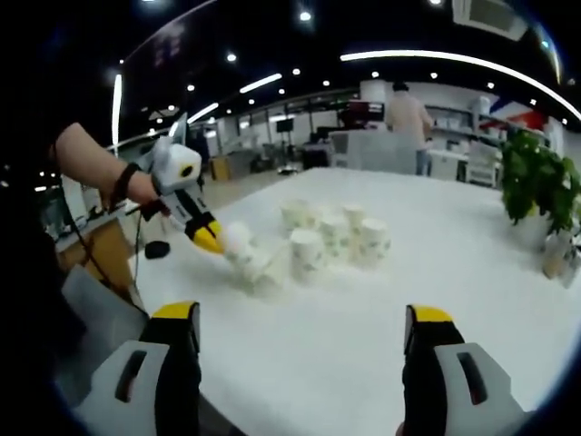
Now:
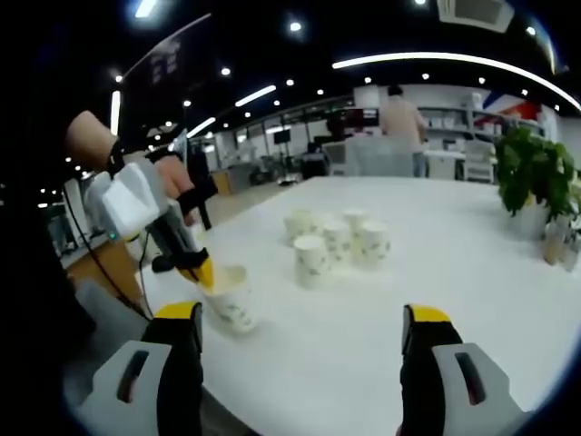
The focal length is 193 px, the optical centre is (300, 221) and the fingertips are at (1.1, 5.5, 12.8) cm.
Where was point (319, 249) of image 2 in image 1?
[316, 244]
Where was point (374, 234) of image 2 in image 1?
[373, 232]
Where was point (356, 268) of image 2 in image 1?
[354, 265]
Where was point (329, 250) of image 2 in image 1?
[327, 245]
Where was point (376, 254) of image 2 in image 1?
[374, 253]
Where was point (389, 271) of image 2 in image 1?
[388, 270]
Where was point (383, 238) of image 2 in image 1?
[383, 237]
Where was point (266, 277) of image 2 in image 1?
[260, 269]
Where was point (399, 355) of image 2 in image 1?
[402, 355]
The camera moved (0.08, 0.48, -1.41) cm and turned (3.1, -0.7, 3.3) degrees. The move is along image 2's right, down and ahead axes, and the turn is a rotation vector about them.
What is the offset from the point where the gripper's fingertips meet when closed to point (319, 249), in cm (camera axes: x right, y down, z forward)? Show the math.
Match in image 1: (316, 244)
Lens distortion: small
Without the rotation = (316, 244) rotated by (-3.1, 0.7, -3.3) degrees = (320, 254)
Shift in y = 254 - 249 = 5 px, too small to triangulate
Depth by eye ≈ 30.4 cm
Right of the camera = (x - centre x) × depth / focal length = (319 - 300) × 30.4 / 193 = 3.0 cm
Down from the camera = (y - centre y) × depth / focal length = (249 - 221) × 30.4 / 193 = 4.4 cm
Offset = (right, down, depth) - fingertips = (3.0, 4.4, 30.4) - (1.1, 5.5, 12.8) = (1.9, -1.1, 17.6) cm
Between the fingers? no
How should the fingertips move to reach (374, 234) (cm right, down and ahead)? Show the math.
Match in image 1: (373, 232)
Lens distortion: small
Without the rotation = (373, 232) rotated by (-3.1, 0.7, -3.3) degrees = (377, 238)
Shift in y = 238 - 234 = 4 px, too small to triangulate
Depth by eye ≈ 31.5 cm
Right of the camera ≈ 12.8 cm
Down from the camera ≈ 2.3 cm
Offset = (right, down, depth) - fingertips = (12.8, 2.3, 31.5) - (1.1, 5.5, 12.8) = (11.7, -3.2, 18.7) cm
Between the fingers? no
